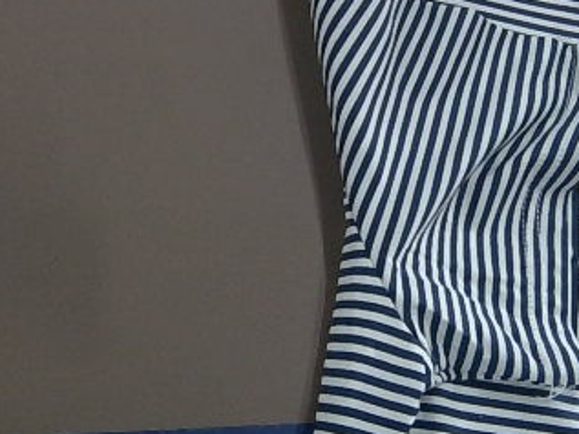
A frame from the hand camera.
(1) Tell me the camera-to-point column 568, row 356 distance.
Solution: 12.8 inches
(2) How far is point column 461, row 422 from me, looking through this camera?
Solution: 12.5 inches
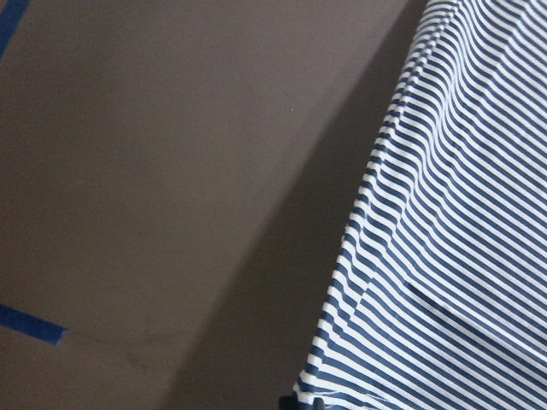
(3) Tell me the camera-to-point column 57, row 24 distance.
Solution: 8.3 inches
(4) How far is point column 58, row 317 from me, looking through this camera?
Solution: 8.0 inches
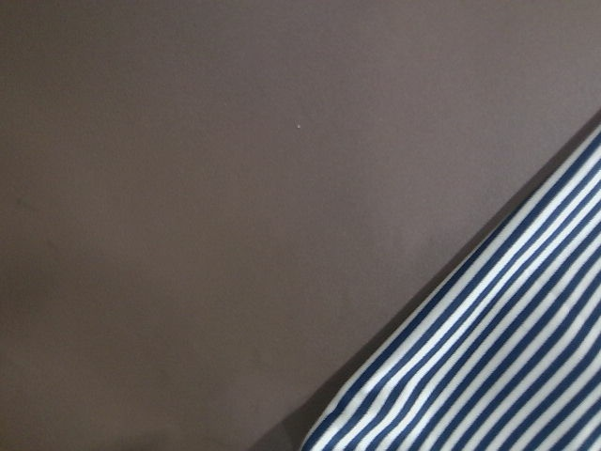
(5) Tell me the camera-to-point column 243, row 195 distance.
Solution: 6.6 inches
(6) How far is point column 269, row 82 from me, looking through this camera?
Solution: 6.7 inches
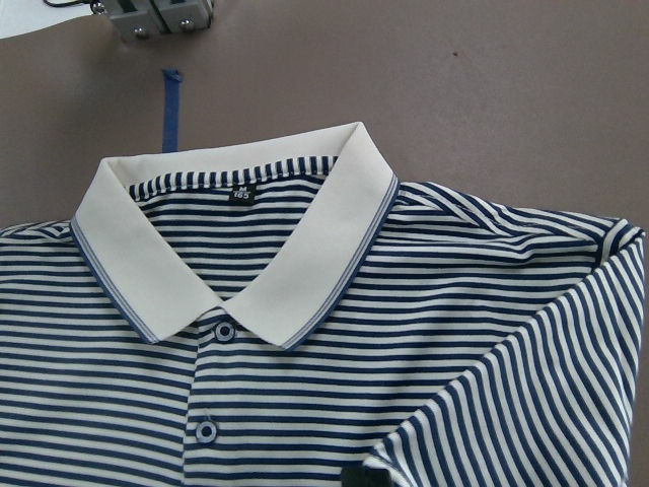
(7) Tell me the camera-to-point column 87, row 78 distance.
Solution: 12.8 inches
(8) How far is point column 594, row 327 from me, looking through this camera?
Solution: 8.1 inches
